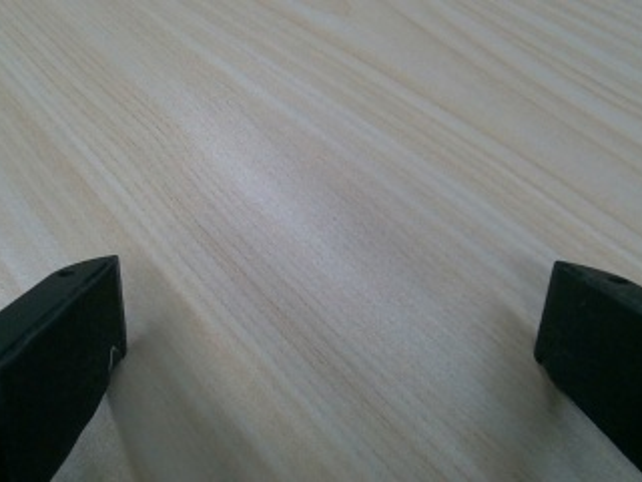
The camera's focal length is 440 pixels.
How far off is the bare tabletop near 313,201 from whoever took this picture in mm? Just the number. -> 115
How far from the camera would you say pixel 574,382 is in mm? Just the number. -> 82
What's the camera depth reading for pixel 225,396 in mm? Just the number. -> 92
200mm — is pixel 137,197 closer than that to the camera? (yes/no) -> yes
What's the depth to pixel 636,460 in mm? Just the number. -> 71
Estimate the distance between the camera and pixel 614,47. (in mm) Just the number. -> 149
How far from pixel 614,47 is the bare tabletop near 313,201 in mm? Just the number. -> 115
Out of pixel 223,201 and pixel 428,79, which is closer in? -> pixel 223,201
